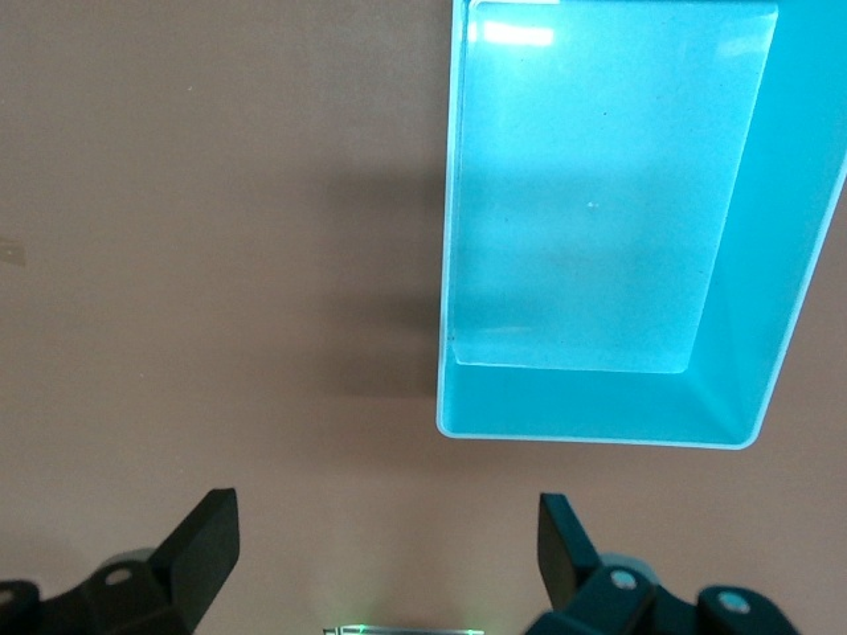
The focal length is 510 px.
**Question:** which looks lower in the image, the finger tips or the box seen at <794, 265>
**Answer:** The finger tips.

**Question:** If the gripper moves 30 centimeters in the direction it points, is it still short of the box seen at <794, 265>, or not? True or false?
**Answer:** False.

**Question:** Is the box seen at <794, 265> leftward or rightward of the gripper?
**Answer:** right

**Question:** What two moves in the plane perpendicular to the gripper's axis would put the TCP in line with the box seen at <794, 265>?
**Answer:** 26.0 centimeters right, then 7.5 centimeters up.

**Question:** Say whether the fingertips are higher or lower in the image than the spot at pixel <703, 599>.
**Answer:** Higher.

